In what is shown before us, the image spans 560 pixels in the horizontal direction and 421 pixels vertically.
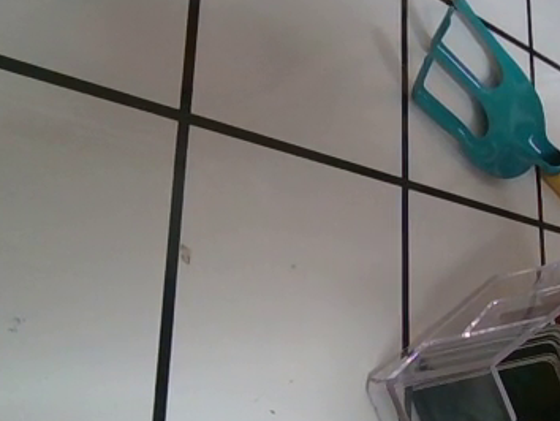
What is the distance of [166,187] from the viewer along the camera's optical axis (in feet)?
0.649

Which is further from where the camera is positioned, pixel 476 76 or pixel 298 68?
pixel 476 76

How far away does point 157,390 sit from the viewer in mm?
183

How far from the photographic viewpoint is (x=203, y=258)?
20.0cm

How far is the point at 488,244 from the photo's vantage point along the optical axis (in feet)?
0.926

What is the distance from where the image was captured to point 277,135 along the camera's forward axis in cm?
22.6

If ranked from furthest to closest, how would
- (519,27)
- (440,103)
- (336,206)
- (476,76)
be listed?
(519,27) > (476,76) > (440,103) > (336,206)

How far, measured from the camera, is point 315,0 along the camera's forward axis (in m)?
0.249

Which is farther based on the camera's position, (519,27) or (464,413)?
(519,27)

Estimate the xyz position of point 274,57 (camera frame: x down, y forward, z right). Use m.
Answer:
(-0.055, 0.232, -0.001)

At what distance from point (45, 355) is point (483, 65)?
0.239 meters

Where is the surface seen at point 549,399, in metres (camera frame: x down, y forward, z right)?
(0.064, 0.201, 0.092)

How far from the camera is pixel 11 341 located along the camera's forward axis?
165mm

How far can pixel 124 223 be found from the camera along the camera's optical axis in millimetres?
188

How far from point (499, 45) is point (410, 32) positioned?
0.058 meters

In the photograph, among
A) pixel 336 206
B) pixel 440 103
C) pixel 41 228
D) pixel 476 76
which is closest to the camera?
pixel 41 228

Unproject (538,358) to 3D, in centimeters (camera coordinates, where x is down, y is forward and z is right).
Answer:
(5.0, 20.1, 8.7)

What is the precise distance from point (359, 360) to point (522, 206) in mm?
134

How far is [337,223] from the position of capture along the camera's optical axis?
233 millimetres

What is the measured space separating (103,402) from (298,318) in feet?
0.228

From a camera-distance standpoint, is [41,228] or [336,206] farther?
[336,206]

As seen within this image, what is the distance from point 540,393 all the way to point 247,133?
0.134 m

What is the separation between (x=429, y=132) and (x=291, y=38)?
7.7 centimetres
